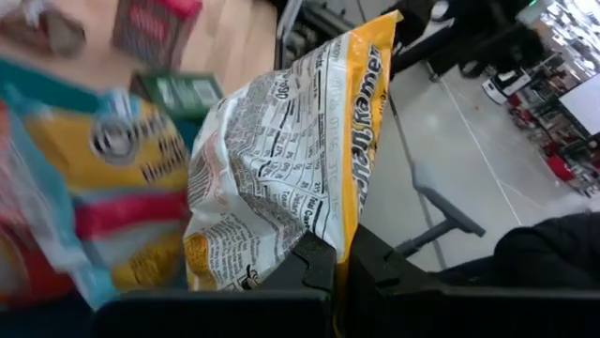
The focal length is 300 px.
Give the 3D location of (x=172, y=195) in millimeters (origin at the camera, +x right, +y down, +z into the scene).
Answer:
(-71, 13, 163)

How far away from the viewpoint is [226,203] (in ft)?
0.329

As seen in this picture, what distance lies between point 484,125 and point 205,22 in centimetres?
437.5

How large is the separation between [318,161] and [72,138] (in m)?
0.112

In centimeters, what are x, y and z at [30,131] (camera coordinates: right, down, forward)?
(-10.9, -1.6, 12.0)

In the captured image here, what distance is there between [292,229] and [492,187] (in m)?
3.481

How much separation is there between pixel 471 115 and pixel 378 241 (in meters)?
4.492

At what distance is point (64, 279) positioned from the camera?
0.172 m

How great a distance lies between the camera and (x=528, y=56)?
446 millimetres

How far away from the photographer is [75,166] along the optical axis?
5.01 inches

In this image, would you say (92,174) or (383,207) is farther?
(383,207)

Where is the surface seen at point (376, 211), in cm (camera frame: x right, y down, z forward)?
(45.6, 24.5, 187.9)

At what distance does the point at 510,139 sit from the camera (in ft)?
13.790

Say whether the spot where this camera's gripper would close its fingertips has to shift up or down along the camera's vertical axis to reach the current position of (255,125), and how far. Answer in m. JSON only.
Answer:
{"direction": "up", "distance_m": 0.035}

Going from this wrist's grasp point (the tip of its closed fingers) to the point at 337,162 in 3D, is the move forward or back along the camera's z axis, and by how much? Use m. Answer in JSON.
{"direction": "back", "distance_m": 0.023}

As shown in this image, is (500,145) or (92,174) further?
(500,145)

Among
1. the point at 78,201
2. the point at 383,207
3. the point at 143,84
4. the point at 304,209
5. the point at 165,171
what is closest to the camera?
the point at 304,209

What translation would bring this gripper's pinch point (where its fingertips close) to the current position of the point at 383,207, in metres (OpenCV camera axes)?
(0.511, 0.206, 1.842)

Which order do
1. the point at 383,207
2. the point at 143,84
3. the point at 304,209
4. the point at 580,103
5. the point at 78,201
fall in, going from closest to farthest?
the point at 304,209 < the point at 78,201 < the point at 143,84 < the point at 383,207 < the point at 580,103

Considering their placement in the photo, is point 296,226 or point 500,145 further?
point 500,145

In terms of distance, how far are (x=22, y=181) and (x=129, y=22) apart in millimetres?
243

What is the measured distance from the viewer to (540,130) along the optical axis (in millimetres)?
4073

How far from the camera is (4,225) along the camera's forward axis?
15.1 cm

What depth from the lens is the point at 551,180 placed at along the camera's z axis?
414.0 centimetres

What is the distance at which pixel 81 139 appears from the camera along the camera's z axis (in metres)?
0.132

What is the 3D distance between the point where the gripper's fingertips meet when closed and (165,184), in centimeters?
9.9
